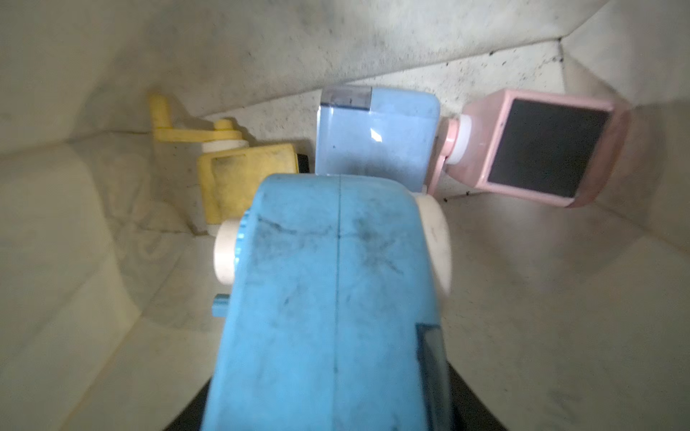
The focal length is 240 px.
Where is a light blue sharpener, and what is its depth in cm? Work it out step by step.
Pixel: (375, 124)
Endpoints: (317, 123), (432, 144)
Apparent span = √((432 - 317)² + (144 - 123)²) = 117 px
Real span ≈ 7.5 cm
Distance = focal length × real span / apparent span = 240 × 7.5 / 117 = 15.4 cm
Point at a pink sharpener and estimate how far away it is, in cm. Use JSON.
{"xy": [533, 146], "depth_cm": 13.8}
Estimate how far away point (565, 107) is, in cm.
13.0
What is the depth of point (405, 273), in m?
0.068
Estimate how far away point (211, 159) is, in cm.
18.1
